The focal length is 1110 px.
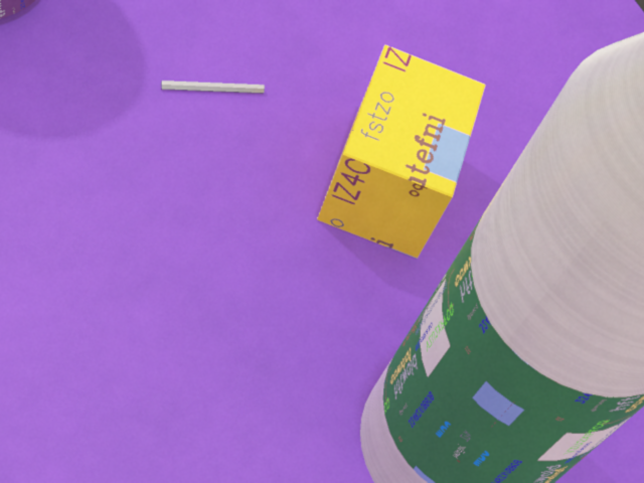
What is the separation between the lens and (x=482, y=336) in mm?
376

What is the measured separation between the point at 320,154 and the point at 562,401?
0.250 m

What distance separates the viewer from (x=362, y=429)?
1.655 ft

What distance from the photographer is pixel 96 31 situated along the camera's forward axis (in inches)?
23.45

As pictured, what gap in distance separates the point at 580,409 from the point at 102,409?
217 millimetres

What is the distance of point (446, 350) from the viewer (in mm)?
403

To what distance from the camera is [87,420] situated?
1.587ft

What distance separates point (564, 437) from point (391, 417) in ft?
0.293

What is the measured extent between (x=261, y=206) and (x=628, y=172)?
0.287m

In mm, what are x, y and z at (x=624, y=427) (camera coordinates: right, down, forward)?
(148, 91, 541)

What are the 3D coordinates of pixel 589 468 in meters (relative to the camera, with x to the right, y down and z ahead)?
(0.127, 0.108, 0.525)

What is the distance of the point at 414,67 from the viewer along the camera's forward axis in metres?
0.552

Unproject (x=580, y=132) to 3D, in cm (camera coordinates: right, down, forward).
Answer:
(7.2, -3.1, 30.9)

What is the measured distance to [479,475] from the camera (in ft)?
1.425

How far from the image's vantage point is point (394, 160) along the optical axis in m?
0.519

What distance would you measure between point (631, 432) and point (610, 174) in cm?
27.4

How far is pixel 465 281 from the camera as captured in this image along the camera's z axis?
38.4cm
